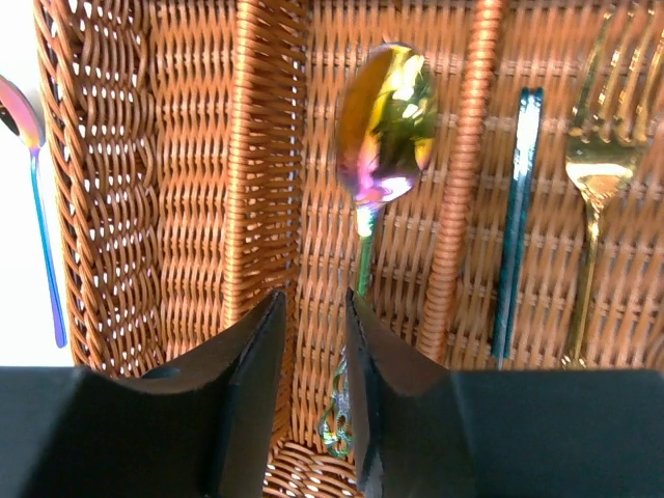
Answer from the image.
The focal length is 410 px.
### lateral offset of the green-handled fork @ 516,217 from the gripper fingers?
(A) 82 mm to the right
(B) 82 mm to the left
(A)

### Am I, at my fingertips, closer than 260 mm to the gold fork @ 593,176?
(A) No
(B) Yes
(B)

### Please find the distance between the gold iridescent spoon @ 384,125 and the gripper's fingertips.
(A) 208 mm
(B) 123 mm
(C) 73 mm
(C)

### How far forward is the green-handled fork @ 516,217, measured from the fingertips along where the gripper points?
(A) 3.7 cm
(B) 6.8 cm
(A)

